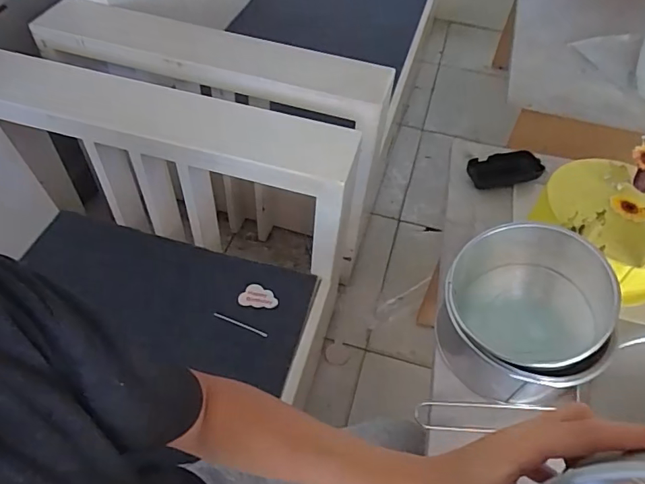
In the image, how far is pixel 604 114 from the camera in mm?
872

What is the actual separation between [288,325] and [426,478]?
0.494 meters

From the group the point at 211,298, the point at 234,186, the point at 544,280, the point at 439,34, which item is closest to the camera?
the point at 544,280

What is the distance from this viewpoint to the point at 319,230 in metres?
0.733

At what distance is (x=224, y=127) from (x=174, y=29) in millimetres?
305

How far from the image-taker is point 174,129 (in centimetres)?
69.3

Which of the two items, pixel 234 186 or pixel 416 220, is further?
pixel 416 220

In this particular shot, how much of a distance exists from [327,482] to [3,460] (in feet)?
0.645

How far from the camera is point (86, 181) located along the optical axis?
3.663 feet

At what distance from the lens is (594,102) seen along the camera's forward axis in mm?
886

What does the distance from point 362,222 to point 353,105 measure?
1.892 feet

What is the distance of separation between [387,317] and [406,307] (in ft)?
0.169

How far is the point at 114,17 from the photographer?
855mm

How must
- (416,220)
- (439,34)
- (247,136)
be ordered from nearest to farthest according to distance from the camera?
(247,136), (416,220), (439,34)

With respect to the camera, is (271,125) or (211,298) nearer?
(271,125)

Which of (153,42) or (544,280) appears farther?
(153,42)

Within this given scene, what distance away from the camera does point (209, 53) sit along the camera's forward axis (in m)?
0.895

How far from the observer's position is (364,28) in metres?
1.411

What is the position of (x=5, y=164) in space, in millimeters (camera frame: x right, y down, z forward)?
(-513, -126, 774)

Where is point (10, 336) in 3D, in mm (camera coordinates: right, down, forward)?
(-152, 46, 234)

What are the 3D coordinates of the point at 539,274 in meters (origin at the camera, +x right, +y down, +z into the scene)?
(0.245, 0.037, 0.541)

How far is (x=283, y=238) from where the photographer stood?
4.075ft

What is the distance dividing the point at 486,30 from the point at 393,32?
85.3cm
